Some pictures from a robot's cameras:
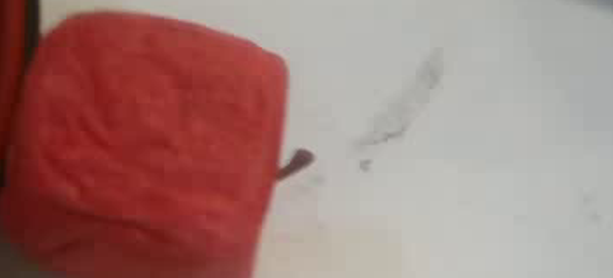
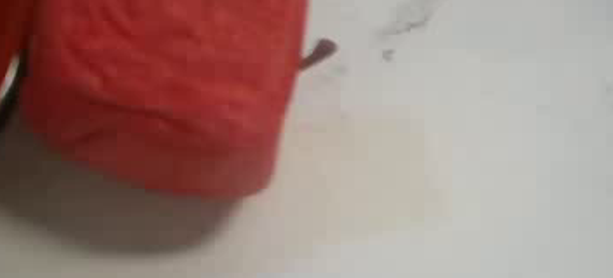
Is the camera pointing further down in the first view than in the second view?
No
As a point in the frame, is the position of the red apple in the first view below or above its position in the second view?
Below
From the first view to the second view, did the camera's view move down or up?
Down
